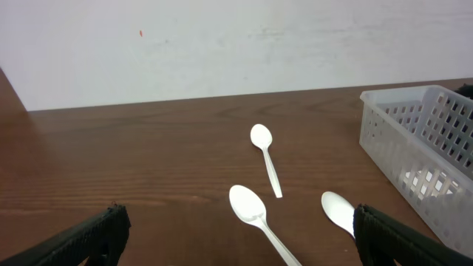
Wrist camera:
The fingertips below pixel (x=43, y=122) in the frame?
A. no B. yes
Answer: B
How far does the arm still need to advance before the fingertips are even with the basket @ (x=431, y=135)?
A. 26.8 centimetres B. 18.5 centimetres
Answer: A
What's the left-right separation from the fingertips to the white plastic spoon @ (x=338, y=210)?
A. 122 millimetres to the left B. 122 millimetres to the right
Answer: B
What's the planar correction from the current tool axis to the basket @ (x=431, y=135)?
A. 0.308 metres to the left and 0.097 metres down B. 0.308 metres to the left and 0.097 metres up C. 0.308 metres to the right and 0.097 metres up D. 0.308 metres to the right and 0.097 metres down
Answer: D
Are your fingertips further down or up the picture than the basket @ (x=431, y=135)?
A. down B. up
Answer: A
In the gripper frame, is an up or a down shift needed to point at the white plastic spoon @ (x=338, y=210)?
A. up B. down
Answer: B
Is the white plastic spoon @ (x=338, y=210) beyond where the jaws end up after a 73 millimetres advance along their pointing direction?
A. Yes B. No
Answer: A
